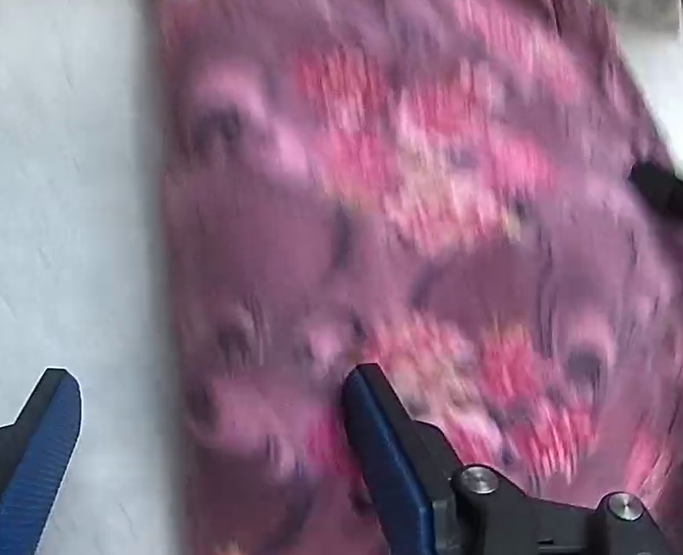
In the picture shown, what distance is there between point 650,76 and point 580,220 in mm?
225

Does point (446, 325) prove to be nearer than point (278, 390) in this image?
No

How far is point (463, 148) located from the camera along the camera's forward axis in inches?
6.49

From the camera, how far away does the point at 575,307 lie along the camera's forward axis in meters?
0.16

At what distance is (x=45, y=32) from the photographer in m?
0.16

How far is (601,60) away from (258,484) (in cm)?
23.5

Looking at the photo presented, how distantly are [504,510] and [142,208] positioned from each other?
0.13 meters

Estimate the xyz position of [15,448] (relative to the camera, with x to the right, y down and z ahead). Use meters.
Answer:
(-0.057, 0.032, 0.079)

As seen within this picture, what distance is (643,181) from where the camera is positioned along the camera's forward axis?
19.4 centimetres

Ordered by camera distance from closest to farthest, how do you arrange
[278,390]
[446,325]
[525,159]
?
[278,390], [446,325], [525,159]

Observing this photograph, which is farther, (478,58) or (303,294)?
(478,58)

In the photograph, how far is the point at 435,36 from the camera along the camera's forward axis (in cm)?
17.8

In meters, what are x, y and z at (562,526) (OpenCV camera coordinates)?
(0.041, 0.043, 0.080)

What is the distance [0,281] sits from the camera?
0.13 m

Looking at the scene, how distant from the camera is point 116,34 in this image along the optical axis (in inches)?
6.68

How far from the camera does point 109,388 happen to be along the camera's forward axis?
13.3 cm

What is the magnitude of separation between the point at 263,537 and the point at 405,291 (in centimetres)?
7.0

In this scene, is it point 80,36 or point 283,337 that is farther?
point 80,36

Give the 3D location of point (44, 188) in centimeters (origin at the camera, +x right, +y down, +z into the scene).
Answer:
(-9.1, -2.7, 14.4)

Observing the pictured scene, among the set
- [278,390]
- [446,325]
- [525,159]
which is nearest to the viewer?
[278,390]

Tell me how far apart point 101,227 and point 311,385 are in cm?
8.0

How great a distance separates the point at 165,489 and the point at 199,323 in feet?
0.15

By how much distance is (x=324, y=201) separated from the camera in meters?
0.14
